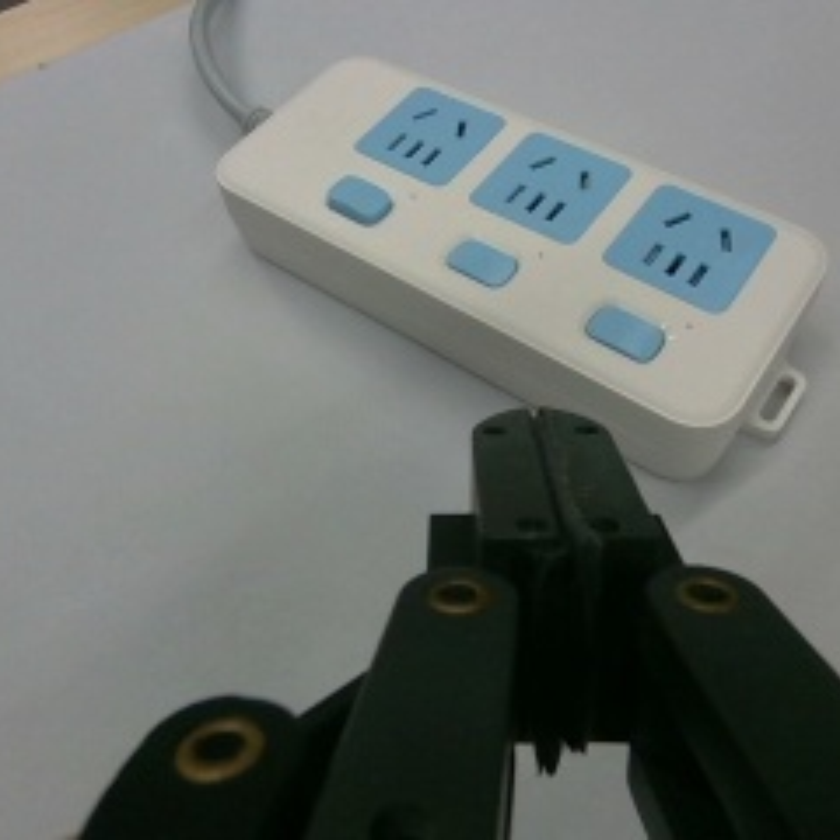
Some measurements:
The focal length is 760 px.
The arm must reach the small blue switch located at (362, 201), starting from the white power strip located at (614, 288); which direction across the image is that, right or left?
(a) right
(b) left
b
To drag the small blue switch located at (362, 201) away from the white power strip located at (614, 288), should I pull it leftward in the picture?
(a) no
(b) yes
b
